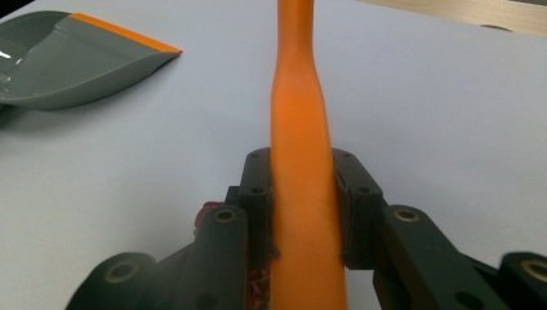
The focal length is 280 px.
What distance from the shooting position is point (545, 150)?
0.188m

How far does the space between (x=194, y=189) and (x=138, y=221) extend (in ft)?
0.133

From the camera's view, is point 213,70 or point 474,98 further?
point 213,70

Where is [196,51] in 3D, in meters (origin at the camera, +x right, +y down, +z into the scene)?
(-0.078, -0.105, 0.285)

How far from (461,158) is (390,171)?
0.050 m

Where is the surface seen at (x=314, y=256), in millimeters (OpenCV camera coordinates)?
(11, 28, 78)

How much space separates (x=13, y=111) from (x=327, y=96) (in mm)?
283

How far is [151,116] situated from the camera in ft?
0.777

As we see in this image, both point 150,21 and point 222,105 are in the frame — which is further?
point 150,21

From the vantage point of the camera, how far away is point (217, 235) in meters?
0.064

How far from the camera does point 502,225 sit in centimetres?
16.3

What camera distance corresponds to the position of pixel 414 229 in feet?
0.208

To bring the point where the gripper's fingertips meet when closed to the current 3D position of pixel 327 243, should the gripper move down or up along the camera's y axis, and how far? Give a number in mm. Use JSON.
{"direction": "down", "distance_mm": 19}

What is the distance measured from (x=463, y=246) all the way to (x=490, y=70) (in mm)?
164

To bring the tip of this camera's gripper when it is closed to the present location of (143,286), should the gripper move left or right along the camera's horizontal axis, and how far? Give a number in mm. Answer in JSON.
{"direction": "left", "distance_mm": 34}

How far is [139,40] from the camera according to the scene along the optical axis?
29.5 cm

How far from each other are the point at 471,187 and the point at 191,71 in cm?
24.4

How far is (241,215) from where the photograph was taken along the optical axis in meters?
0.071

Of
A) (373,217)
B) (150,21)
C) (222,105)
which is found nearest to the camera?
(373,217)

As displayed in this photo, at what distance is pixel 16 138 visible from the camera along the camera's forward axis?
0.235 m

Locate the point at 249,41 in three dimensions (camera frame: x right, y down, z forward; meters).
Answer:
(-0.024, -0.114, 0.285)

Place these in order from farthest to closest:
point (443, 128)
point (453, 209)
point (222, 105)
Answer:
point (222, 105)
point (443, 128)
point (453, 209)

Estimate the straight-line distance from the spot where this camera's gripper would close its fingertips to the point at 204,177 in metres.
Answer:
0.103

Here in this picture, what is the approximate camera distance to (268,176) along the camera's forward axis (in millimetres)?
89

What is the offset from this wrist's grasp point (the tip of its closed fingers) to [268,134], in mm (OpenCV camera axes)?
(-12, -21, 102)

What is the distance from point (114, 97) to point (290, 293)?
9.89 inches

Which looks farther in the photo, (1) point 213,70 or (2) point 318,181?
(1) point 213,70
